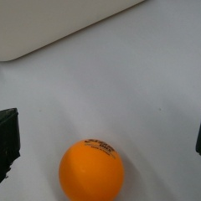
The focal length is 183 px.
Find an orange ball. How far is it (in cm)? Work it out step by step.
Position in the image: (92, 170)
Edge pixels: (58, 170), (123, 170)
Apparent size = 123 − 58 = 65 px
Physical size ≈ 3.8 cm
Distance from the camera = focal length × physical size ÷ apparent size = 183 × 3.8 ÷ 65 = 10.7 cm
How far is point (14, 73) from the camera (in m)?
0.194
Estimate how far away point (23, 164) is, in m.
0.140
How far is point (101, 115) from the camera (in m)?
0.158
